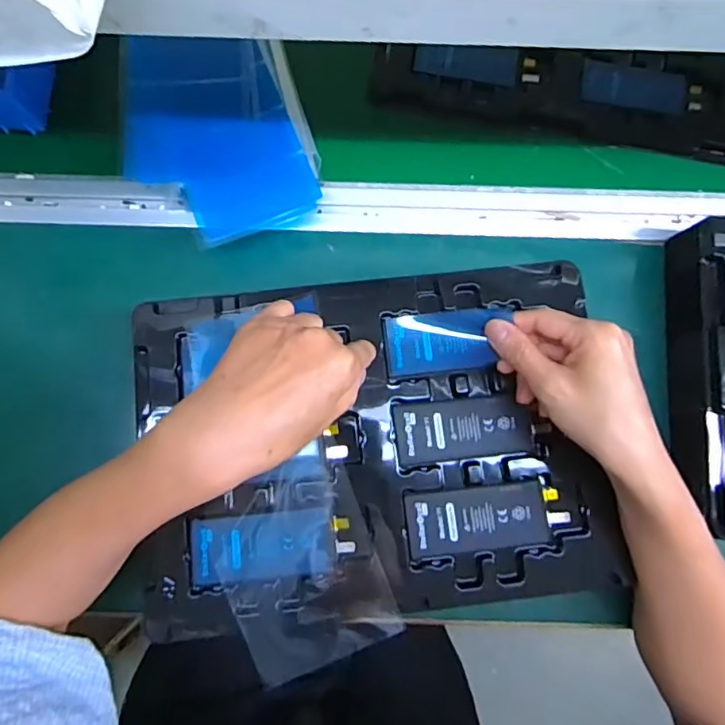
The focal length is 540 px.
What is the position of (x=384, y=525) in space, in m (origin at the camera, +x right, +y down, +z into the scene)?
(0.015, 0.111, 0.383)

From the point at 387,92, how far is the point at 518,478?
0.334m

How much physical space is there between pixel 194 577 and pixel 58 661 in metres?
0.086

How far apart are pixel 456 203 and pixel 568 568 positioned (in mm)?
292

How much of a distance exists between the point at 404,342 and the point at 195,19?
9.53 inches

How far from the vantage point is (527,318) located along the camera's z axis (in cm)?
37.2

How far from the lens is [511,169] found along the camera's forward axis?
47.6 centimetres

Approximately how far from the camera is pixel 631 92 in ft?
1.535

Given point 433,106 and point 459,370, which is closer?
point 459,370

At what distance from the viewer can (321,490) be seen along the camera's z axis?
377 millimetres

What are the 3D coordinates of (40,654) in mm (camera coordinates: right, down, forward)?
(-183, 165, 312)

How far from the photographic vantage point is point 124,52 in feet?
1.319

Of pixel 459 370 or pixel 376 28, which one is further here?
pixel 459 370

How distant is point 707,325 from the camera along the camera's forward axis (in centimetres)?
40.9

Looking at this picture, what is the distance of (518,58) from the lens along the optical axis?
47.2 centimetres

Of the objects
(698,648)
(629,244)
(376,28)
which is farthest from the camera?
(629,244)

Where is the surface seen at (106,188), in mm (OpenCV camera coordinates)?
(-219, -149, 443)

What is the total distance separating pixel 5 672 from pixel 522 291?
399 mm

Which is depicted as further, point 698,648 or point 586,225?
point 586,225

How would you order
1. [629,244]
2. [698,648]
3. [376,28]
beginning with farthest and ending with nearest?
[629,244]
[698,648]
[376,28]

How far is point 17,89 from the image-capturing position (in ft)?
1.319

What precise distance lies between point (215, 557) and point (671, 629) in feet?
0.975

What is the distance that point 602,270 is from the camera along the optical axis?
0.461 metres
